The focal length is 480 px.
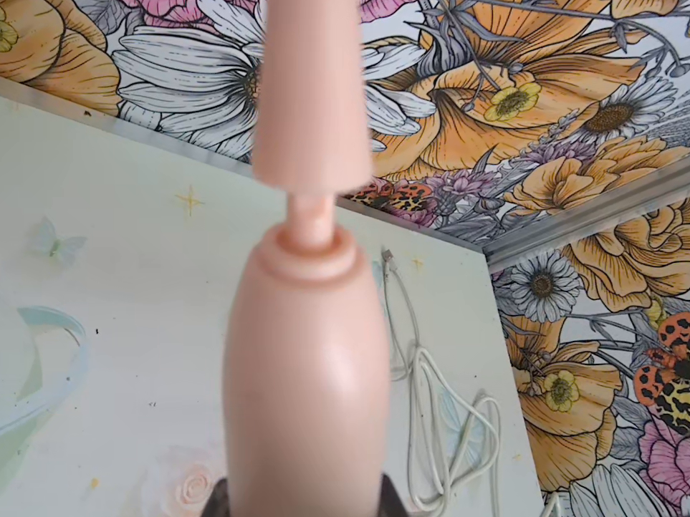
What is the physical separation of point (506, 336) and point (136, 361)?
69.9 centimetres

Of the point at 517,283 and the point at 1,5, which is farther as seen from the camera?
the point at 517,283

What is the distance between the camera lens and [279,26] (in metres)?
0.06

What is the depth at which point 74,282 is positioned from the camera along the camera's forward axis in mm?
410

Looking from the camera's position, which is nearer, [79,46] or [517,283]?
[79,46]

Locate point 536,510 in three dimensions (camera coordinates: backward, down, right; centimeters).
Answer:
(-75.1, 34.3, 27.6)

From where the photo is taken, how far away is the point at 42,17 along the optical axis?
15.21 inches

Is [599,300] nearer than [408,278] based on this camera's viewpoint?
No

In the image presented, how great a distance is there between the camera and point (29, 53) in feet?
1.37

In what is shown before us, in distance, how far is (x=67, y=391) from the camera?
38.1 centimetres

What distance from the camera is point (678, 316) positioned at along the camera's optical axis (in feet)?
2.41

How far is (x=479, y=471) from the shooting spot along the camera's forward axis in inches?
26.88

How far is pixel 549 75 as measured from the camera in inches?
21.02

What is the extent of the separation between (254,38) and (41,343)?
31.0cm

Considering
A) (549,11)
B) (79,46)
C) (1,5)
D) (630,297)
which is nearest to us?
(1,5)

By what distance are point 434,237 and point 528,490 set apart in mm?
388

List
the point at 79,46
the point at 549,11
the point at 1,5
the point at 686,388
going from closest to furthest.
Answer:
the point at 1,5
the point at 79,46
the point at 549,11
the point at 686,388

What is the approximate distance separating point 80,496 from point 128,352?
11.0 centimetres

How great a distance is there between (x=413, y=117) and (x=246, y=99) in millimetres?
195

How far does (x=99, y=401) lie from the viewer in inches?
15.55

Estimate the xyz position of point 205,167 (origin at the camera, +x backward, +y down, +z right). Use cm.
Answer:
(-55.0, -10.0, -16.5)

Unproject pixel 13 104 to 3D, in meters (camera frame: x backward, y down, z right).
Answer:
(-0.419, -0.134, -0.308)

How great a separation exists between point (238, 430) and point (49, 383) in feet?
1.25
